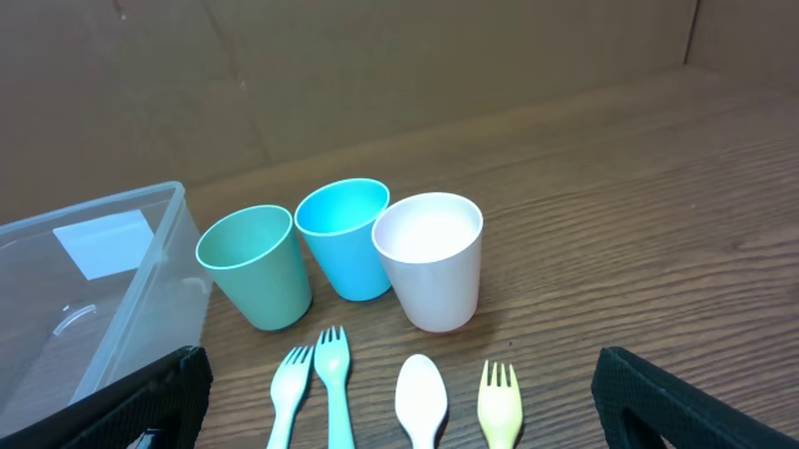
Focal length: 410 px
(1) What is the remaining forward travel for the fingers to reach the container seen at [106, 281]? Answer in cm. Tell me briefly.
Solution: Close to 26.8 centimeters.
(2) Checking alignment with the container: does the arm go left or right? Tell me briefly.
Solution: Left, no doubt.
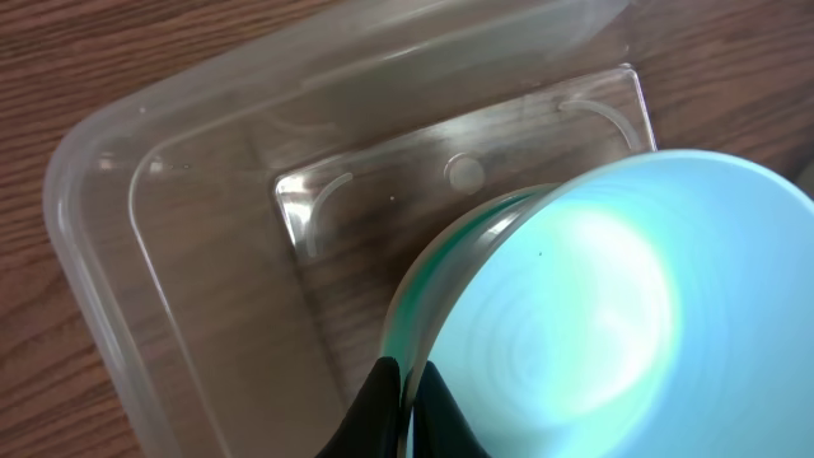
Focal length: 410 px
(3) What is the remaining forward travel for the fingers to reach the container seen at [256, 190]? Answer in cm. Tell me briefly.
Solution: Close to 9.2 centimeters.
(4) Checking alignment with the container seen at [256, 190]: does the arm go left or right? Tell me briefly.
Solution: Left, no doubt.
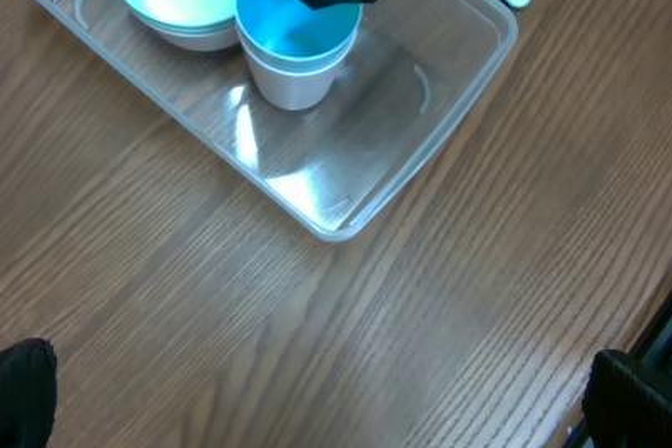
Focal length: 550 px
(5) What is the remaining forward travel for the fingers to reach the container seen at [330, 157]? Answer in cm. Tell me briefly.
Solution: Close to 30.2 centimeters.
